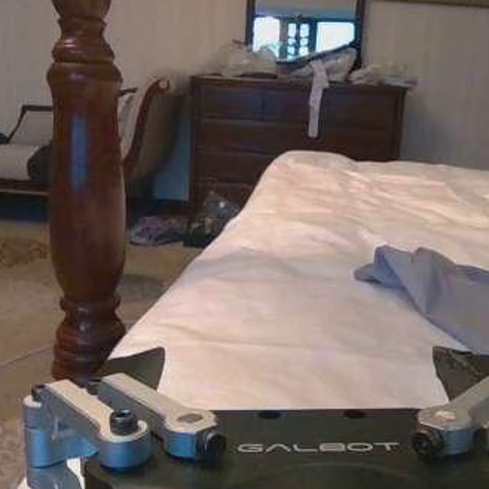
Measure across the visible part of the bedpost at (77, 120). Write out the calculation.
Physical size ≈ 7.4 cm
Edge pixels: (53, 121), (115, 120)
Size in the image = √((115 − 53)² + (121 − 120)²) = 62 px
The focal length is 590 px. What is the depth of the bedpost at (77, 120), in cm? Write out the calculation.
Depth = focal length × physical size ÷ size in the image = 590 × 7.4 ÷ 62 = 70.4 cm
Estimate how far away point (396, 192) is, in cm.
125.3
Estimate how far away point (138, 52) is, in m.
3.664
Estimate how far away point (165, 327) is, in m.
0.464
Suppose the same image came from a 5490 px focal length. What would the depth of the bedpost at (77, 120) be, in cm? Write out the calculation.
Depth = focal length × physical size ÷ size in the image = 5490 × 7.4 ÷ 62 = 655.3 cm
